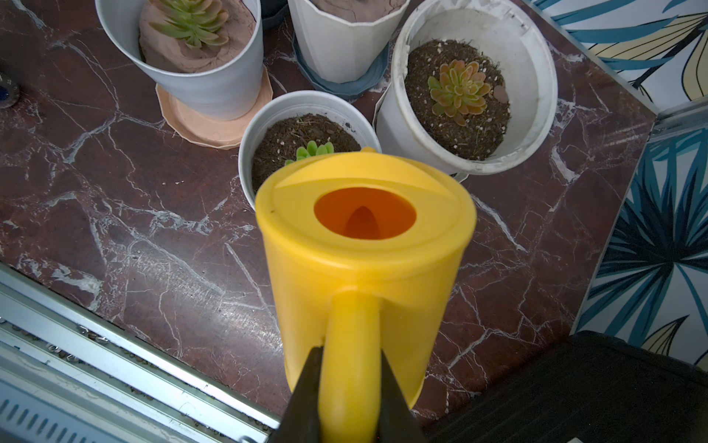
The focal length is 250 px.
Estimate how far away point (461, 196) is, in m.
0.106
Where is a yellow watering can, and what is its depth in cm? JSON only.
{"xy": [333, 250], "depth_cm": 7.7}
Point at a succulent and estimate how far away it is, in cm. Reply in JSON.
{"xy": [458, 91], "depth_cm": 25.4}
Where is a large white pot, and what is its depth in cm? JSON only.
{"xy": [296, 103], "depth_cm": 23.9}
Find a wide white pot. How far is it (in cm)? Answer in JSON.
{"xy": [488, 23], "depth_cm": 25.8}
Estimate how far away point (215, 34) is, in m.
0.230
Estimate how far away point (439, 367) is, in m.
0.358
